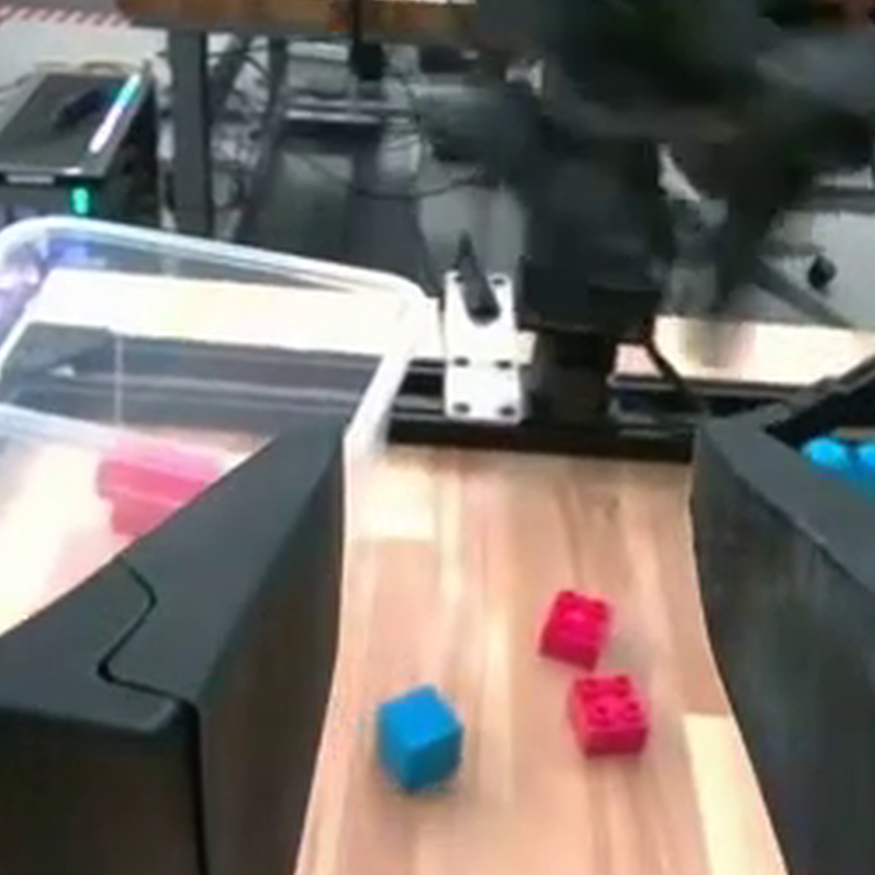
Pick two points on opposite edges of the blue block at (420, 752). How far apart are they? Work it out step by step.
Physical size ≈ 4.5 cm
Edges: (420, 687), (420, 789)
Apparent size = 789 - 687 = 102 px
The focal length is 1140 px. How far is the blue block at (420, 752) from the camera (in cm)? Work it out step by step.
Distance = focal length * physical size / apparent size = 1140 * 4.5 / 102 = 50.3 cm
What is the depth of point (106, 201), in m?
1.964
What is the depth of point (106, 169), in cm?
193.9
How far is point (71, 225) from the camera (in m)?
0.688
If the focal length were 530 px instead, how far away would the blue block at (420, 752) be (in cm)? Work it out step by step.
Distance = focal length * physical size / apparent size = 530 * 4.5 / 102 = 23.4 cm
